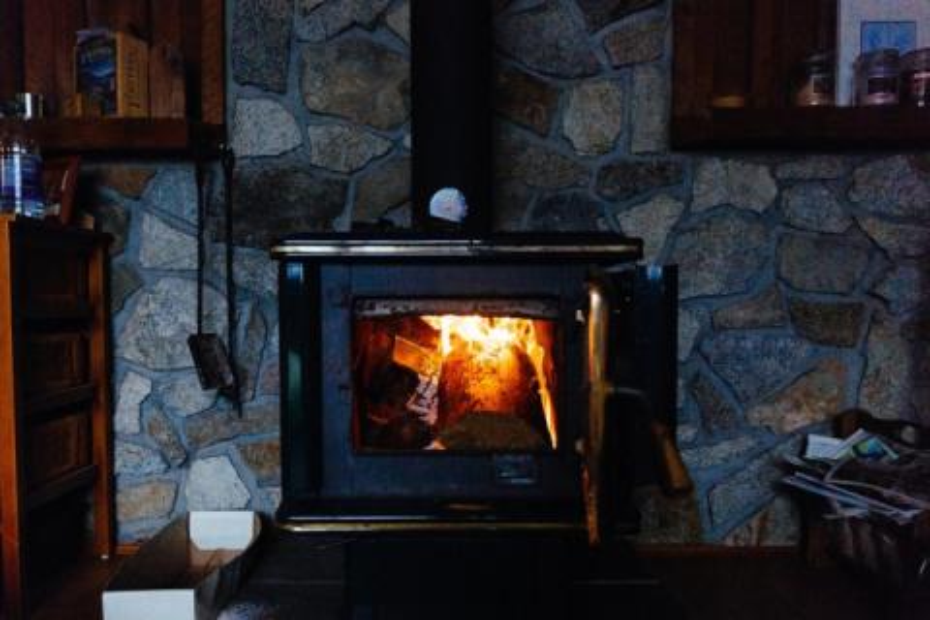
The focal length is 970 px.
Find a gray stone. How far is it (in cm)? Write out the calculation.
Position in the image: (756, 361)
Endpoints: (704, 355), (808, 361)
Apparent size = √((808 − 704)² + (361 − 355)²) = 104 px
Real size ≈ 21.7 cm
Depth = focal length × real size / apparent size = 970 × 21.7 / 104 = 202.4 cm
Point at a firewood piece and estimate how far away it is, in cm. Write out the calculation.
Position in the image: (493, 434)
Endpoints: (440, 433), (547, 440)
Apparent size = √((547 − 440)² + (440 − 433)²) = 107 px
Real size ≈ 17.5 cm
Depth = focal length × real size / apparent size = 970 × 17.5 / 107 = 158.6 cm
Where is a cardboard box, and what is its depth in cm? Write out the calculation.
Position in the image: (113, 72)
Endpoints: (88, 30), (142, 117)
Apparent size = √((142 − 88)² + (117 − 30)²) = 102 px
Real size ≈ 20.4 cm
Depth = focal length × real size / apparent size = 970 × 20.4 / 102 = 194.0 cm
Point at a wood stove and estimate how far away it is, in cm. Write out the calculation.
Position in the image: (471, 378)
Endpoints: (285, 390), (673, 367)
Apparent size = √((673 − 285)² + (390 − 367)²) = 389 px
Real size ≈ 62.3 cm
Depth = focal length × real size / apparent size = 970 × 62.3 / 389 = 155.3 cm
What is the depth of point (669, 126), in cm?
199.5
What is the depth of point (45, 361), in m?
1.797
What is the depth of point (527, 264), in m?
1.547
